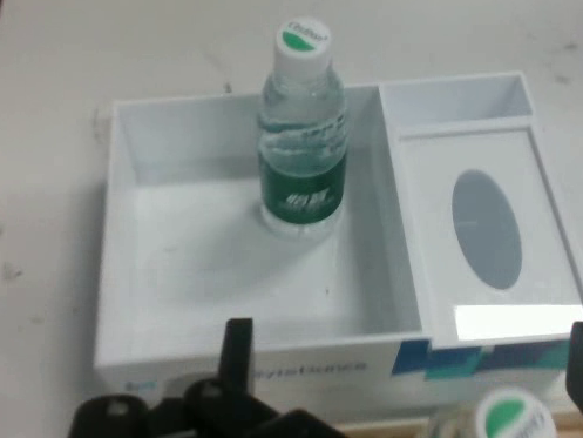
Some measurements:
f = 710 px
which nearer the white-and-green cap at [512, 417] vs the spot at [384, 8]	the white-and-green cap at [512, 417]
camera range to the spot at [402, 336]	410mm
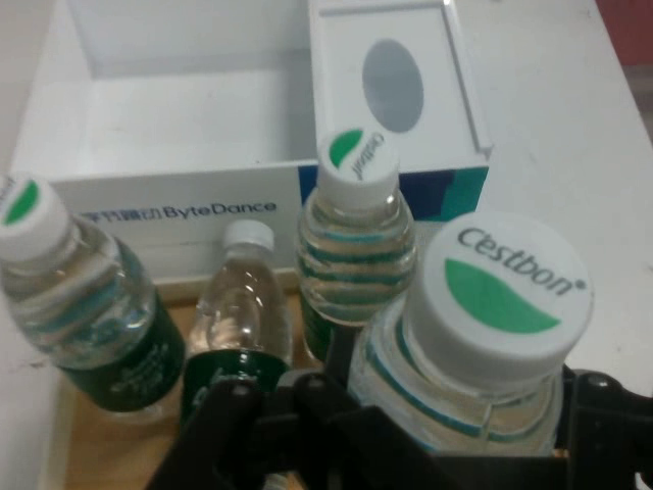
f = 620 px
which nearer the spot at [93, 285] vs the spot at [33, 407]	the spot at [93, 285]
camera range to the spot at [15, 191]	233mm
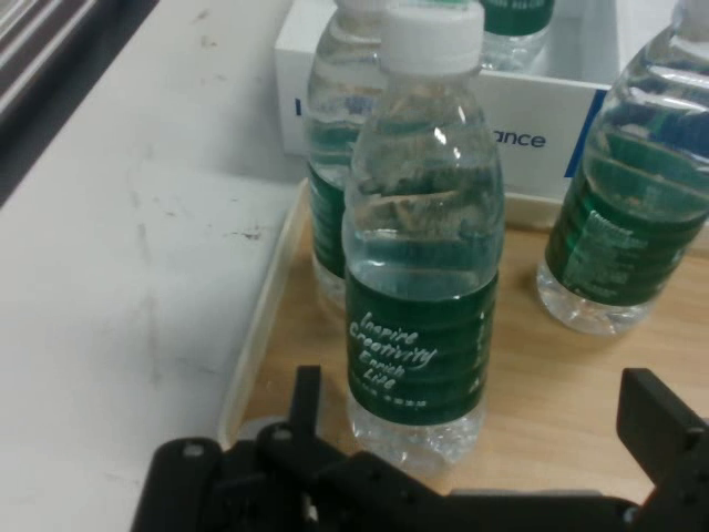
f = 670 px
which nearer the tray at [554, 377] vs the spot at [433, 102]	the spot at [433, 102]
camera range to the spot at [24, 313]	365mm
